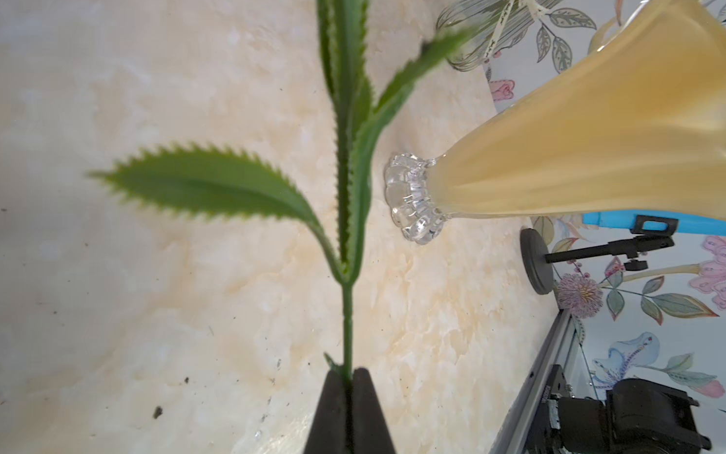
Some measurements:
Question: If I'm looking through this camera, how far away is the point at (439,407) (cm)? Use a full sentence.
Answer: From the viewpoint of this photo, the point at (439,407) is 31.0 cm away.

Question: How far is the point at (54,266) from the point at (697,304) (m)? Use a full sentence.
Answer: A straight line from the point at (54,266) to the point at (697,304) would be 0.889 m long.

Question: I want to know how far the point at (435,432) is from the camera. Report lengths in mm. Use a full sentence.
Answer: The point at (435,432) appears at a camera distance of 297 mm.

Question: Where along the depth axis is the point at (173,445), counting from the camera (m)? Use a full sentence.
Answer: The point at (173,445) is at a depth of 0.151 m.

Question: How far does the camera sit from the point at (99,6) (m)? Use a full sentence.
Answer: The estimated depth of the point at (99,6) from the camera is 0.156 m.

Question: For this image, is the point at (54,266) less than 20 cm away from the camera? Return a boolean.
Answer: true

